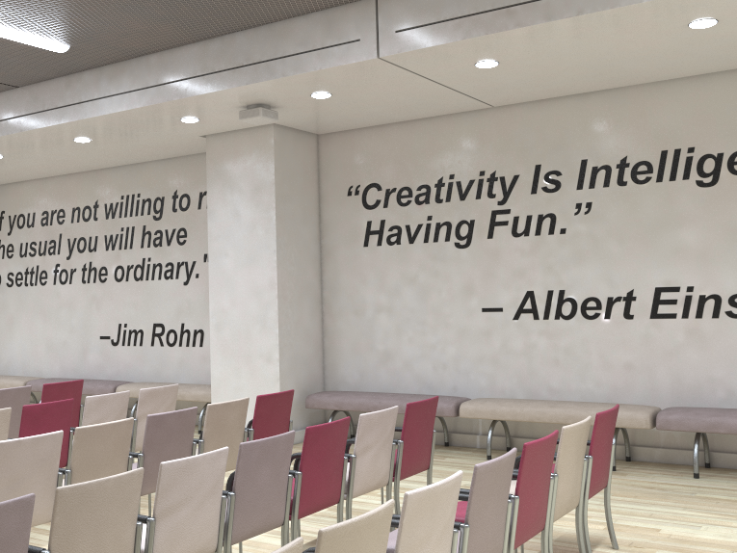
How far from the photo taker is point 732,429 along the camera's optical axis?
23.5ft

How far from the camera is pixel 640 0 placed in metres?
5.77

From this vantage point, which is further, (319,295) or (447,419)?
(319,295)

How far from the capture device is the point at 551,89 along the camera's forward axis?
26.7ft

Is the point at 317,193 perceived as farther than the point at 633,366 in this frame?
Yes

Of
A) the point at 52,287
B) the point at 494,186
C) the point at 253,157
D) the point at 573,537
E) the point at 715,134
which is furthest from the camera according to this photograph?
the point at 52,287

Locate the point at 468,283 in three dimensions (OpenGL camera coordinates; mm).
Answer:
(1048, -74, -9025)

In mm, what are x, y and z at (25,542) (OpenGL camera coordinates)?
(-1282, -995, -3158)

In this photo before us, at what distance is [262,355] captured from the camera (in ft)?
30.7

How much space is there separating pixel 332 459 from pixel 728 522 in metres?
2.89

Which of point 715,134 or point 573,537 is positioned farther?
point 715,134

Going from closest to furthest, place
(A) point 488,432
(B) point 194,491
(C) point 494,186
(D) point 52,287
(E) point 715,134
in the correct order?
1. (B) point 194,491
2. (E) point 715,134
3. (A) point 488,432
4. (C) point 494,186
5. (D) point 52,287

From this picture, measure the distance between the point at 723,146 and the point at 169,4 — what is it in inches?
196

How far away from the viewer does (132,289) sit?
38.2 feet

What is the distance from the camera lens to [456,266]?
9100mm

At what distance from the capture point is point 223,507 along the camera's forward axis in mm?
4112

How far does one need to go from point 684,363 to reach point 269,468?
4895mm

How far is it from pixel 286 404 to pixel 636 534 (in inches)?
103

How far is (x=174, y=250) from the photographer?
11235 mm

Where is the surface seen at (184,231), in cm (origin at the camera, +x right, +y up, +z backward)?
(-242, 59, -1115)

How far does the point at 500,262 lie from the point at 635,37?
2.92 m

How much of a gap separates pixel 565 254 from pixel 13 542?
639 cm

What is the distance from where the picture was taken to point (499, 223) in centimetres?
884
